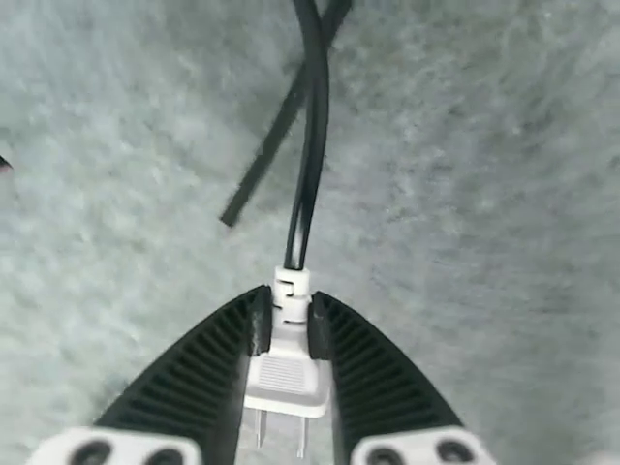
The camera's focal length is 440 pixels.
The range from the camera to the white two-prong plug at (x=287, y=366) is 12.8 cm.
In the real scene, point (x=155, y=412) and the white two-prong plug at (x=287, y=366) are separated by 5.0 cm, point to point.
Between point (x=488, y=301) and point (x=495, y=238), the distance is 2.8 cm.
